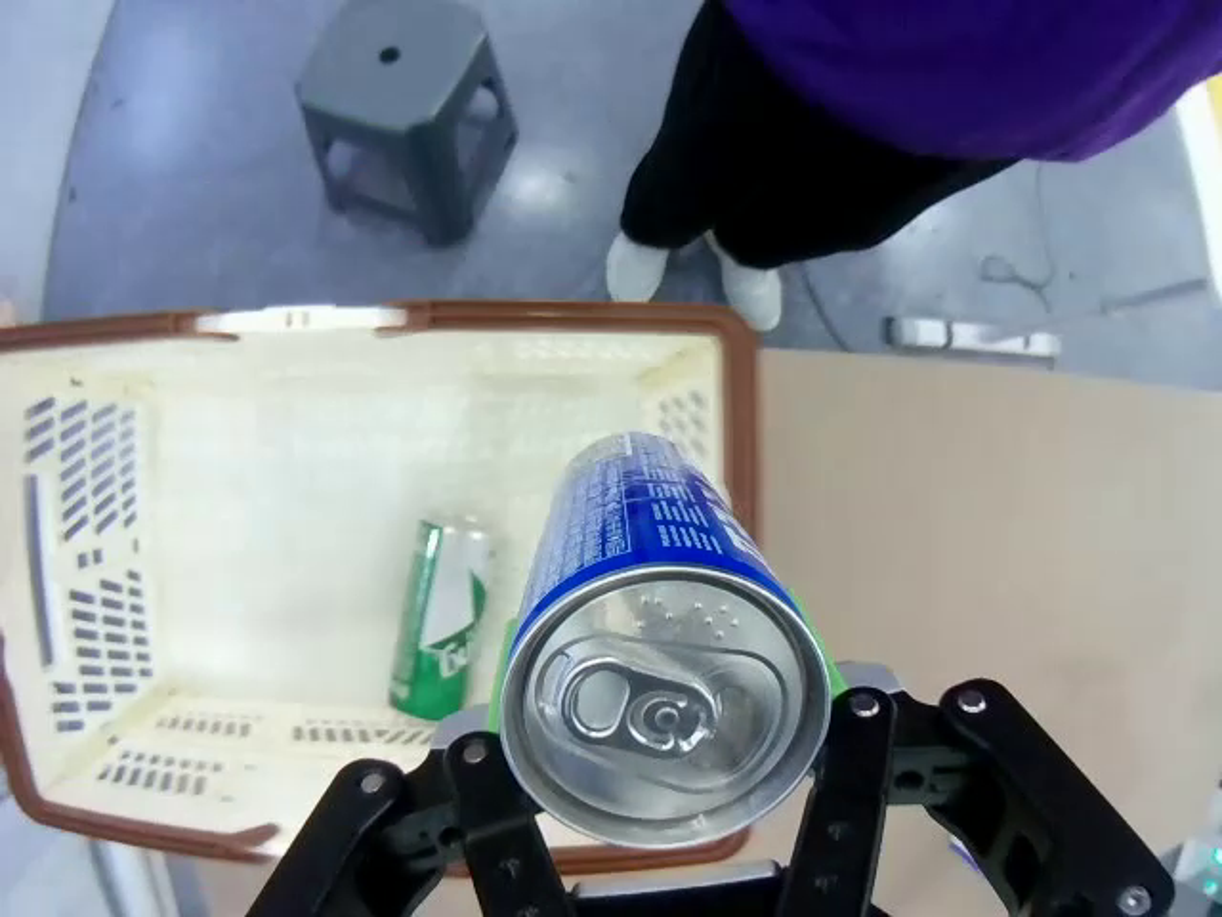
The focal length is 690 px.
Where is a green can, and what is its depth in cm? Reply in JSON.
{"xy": [443, 616], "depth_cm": 41.6}
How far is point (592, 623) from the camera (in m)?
0.10
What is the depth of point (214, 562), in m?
0.44
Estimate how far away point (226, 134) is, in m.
1.23
